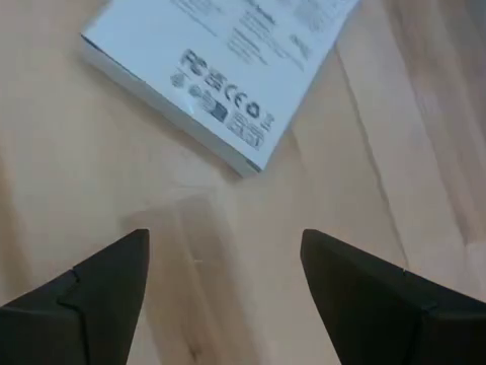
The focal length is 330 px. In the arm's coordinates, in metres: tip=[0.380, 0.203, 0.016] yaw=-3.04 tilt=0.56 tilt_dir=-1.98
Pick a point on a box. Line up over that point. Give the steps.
Box: pixel (218, 59)
Spot straight below the gripper: (201, 237)
Error right in the image ~ 0.002 m
Error up in the image ~ 0.071 m
Image right, in the arm's axes = (cos(yaw), sin(yaw)) = (cos(-3.04), sin(-3.04)) = (-0.995, -0.101)
Image up, in the arm's axes = (-sin(yaw), cos(yaw)) = (0.101, -0.995)
Move = error right * image right + error up * image up = 0.002 * (-0.995, -0.101) + 0.071 * (0.101, -0.995) = (0.005, -0.071) m
New position = tip + move = (0.380, 0.203) + (0.005, -0.071) = (0.385, 0.132) m
Distance to move = sqrt(0.005**2 + (-0.071)**2) = 0.071 m
Already lined up (within 0.02 m)? 0.071 >= 0.02, so no
